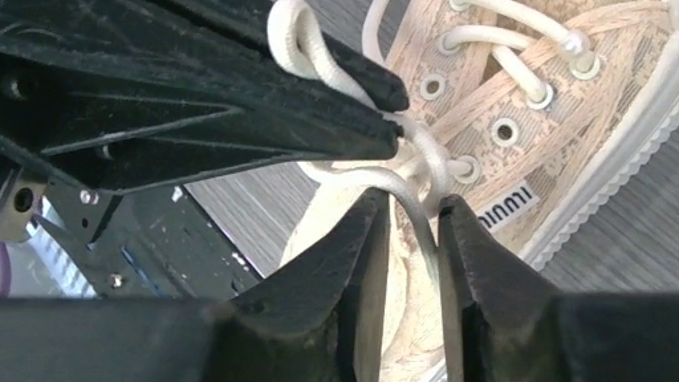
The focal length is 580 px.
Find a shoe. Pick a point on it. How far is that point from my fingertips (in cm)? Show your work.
Where the fingertips would meet: pixel (410, 207), depth ≈ 14.9 cm
Shoe: pixel (576, 9), depth ≈ 18.5 cm
Forward = object depth - fingertip depth = 18.5 - 14.9 = 3.6 cm
Right of the fingertips ≈ 5.3 cm
Down from the fingertips ≈ -5.9 cm
Straight-line distance = √(forward² + right² + down²) = √(3.6² + 5.3² + (-5.9)²) = 8.7 cm
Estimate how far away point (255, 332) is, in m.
0.043
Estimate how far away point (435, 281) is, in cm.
17.2
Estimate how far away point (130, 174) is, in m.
0.146
